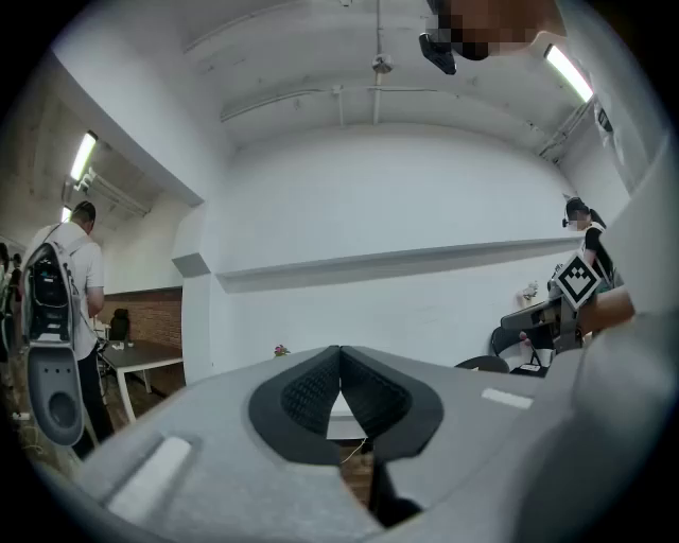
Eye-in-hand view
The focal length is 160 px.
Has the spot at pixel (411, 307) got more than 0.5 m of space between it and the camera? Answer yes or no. Yes.
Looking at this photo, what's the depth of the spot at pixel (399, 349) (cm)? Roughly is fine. 107 cm or so.
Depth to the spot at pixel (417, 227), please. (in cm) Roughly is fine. Its depth is about 112 cm.
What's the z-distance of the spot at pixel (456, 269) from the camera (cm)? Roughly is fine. 118 cm from the camera.
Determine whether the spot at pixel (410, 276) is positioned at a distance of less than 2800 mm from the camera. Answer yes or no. Yes.
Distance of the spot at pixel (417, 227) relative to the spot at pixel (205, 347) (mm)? The distance is about 1948 mm.
